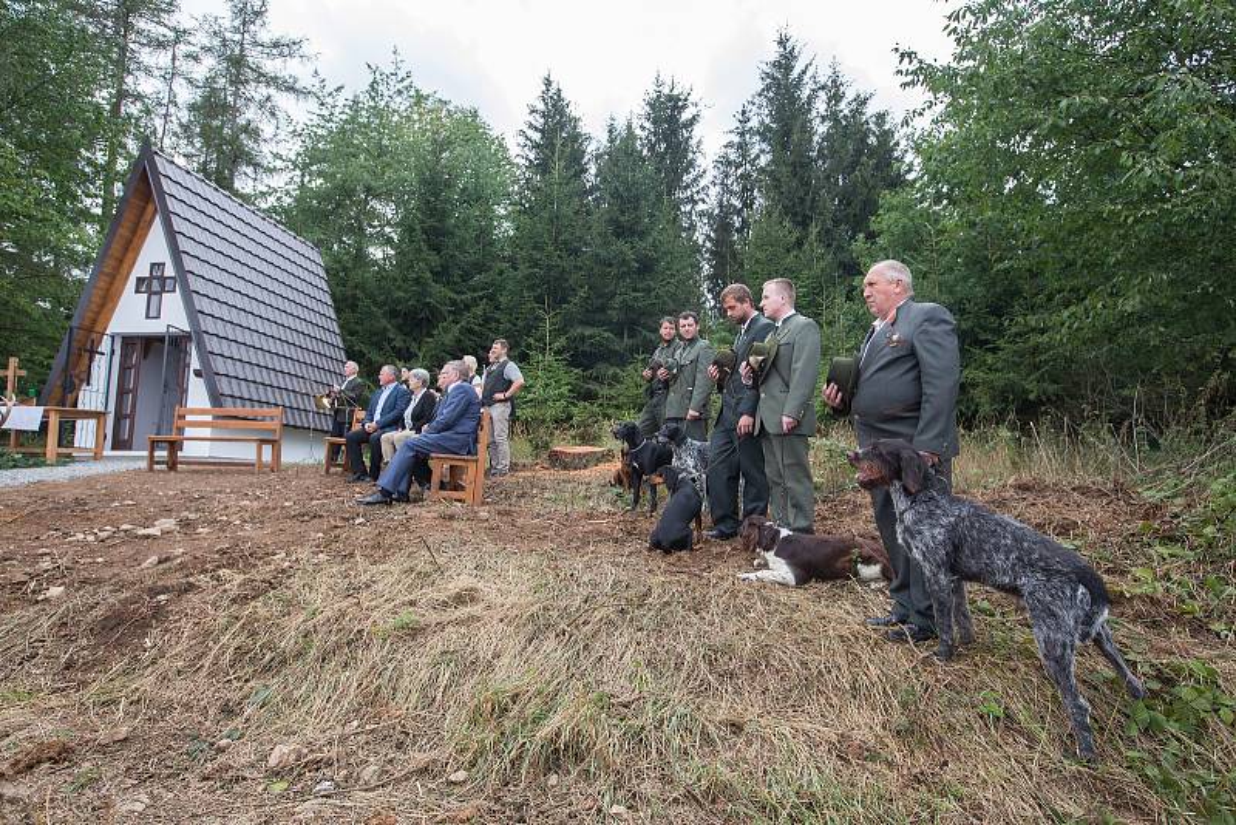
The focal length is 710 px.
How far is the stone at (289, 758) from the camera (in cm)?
304.0
